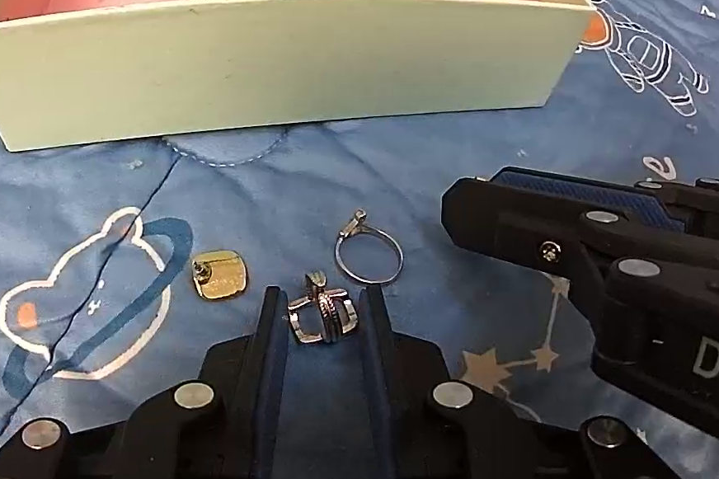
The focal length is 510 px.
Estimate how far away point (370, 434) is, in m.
0.106
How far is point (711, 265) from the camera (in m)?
0.060
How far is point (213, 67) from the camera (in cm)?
13.6
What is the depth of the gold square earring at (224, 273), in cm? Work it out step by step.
Actual span ≈ 1.4 cm
Edges: (193, 280), (246, 269)
Apparent span = √((246 - 193)² + (280 - 269)²) = 54 px
Distance = focal length · actual span / apparent span = 510 · 1.4 / 54 = 13.2 cm
